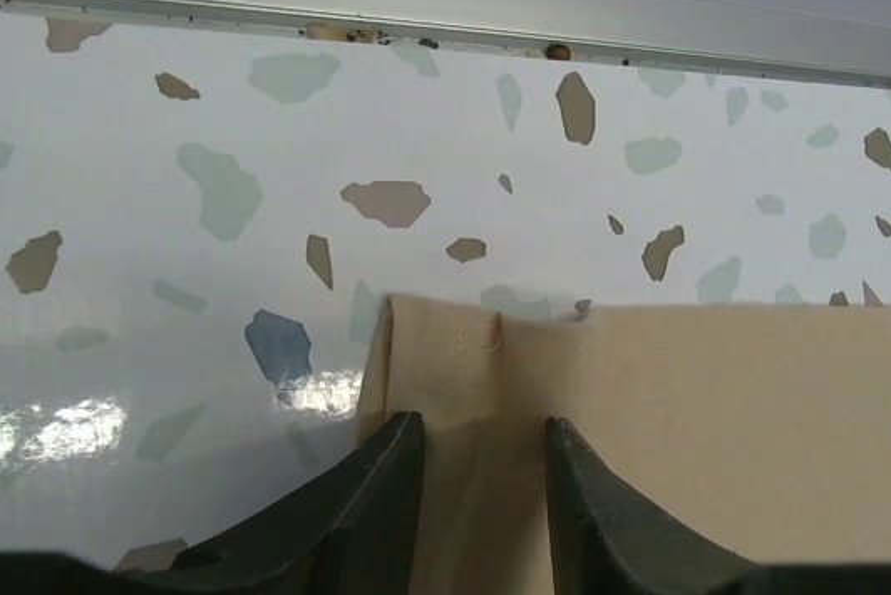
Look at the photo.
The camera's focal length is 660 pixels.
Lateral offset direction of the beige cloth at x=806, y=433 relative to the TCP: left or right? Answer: Right.
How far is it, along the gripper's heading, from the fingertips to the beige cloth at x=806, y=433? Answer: 3.0 centimeters.
